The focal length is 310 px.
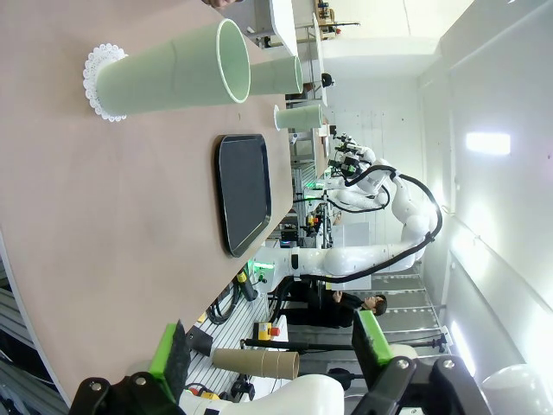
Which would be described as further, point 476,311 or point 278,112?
point 476,311

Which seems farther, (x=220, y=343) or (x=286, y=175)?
(x=286, y=175)

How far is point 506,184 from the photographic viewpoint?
94.40 inches

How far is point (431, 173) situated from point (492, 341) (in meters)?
2.559

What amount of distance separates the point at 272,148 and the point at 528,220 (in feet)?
8.029

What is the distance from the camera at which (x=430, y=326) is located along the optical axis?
3.940 m

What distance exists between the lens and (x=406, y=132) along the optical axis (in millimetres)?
4264

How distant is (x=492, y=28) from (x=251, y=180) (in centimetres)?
312.5

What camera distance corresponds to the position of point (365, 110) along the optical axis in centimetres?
429.6

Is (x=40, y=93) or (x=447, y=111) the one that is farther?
(x=447, y=111)

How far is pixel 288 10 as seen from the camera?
4.285 ft

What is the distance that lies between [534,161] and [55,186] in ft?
9.545

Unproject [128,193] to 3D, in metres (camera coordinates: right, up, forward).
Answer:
(-0.183, 0.023, 0.353)

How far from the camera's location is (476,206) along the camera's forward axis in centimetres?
302.9

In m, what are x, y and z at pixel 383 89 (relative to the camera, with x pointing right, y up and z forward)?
(1.553, 1.795, 4.171)

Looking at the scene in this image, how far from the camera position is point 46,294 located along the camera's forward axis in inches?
9.07

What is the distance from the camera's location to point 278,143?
100.6 centimetres

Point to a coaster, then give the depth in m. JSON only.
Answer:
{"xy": [93, 80], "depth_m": 0.279}
